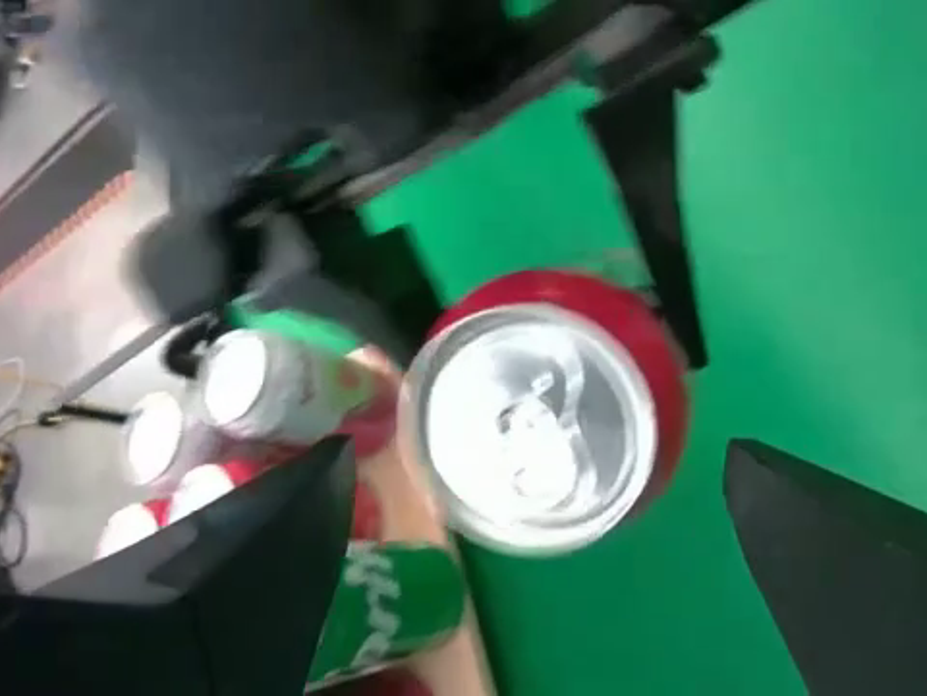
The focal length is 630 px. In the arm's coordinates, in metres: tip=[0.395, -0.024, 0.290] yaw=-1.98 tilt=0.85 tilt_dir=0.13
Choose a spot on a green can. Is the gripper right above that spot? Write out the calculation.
Green can: pixel (398, 600)
Where the gripper would land: (582, 476)
Error right in the picture ≈ -0.165 m
Error up in the picture ≈ -0.028 m
Picture right, in the arm's axes = (cos(yaw), sin(yaw)) = (cos(-1.98), sin(-1.98)) = (-0.398, -0.917)
Picture up, in the arm's axes = (-sin(yaw), cos(yaw)) = (0.917, -0.398)
Move = error right × picture right + error up × picture up = -0.165 × (-0.398, -0.917) + (-0.028) × (0.917, -0.398) = (0.040, 0.162) m
Goal = tip + move = (0.395, -0.024) + (0.040, 0.162) = (0.435, 0.138) m
Distance to move = √(0.040² + 0.162²) = 0.167 m
Lined up (within 0.02 m)? 0.167 ≥ 0.02, so no
